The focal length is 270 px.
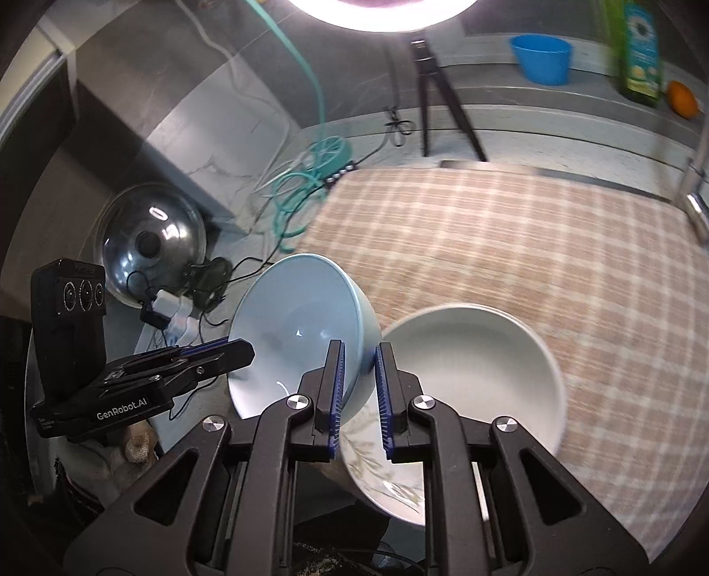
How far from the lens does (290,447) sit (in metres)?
0.061

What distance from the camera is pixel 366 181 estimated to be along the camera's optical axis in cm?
41.9

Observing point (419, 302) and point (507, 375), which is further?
point (419, 302)

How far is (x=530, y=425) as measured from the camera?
0.502 feet

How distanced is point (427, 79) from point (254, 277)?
44.9 centimetres

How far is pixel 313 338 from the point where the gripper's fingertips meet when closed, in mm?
48

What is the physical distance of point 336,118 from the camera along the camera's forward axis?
1.814 feet

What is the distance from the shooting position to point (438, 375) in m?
0.229

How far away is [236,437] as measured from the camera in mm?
65

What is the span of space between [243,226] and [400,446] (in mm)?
595

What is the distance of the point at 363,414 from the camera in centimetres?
22.3

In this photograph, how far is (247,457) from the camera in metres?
0.064

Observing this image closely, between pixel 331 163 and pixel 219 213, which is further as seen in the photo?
pixel 219 213

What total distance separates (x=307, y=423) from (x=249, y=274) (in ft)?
1.568

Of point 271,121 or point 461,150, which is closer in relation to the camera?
point 461,150

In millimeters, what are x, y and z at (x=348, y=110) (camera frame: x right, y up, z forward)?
(-17, 372, 515)

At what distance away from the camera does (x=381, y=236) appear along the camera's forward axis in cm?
35.1

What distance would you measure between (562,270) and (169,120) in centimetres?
66.7

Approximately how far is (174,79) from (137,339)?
2.247 ft

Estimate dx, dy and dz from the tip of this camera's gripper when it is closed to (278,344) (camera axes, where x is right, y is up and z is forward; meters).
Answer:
(-0.054, -0.007, 0.049)

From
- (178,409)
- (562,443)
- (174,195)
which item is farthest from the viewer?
(174,195)

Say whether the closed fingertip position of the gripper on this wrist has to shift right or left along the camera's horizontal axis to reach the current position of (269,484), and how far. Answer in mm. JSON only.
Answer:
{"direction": "left", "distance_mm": 20}

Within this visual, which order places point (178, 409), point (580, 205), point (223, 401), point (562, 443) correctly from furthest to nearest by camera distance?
point (178, 409) > point (223, 401) > point (580, 205) > point (562, 443)

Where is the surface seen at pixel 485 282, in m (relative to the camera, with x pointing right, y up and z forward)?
(0.133, -0.002, 0.258)

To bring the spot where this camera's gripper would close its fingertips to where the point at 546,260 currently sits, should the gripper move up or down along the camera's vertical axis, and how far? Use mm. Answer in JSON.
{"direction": "up", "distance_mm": 57}

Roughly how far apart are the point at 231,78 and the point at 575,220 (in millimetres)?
683

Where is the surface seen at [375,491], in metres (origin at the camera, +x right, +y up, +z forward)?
(0.016, -0.172, 0.173)
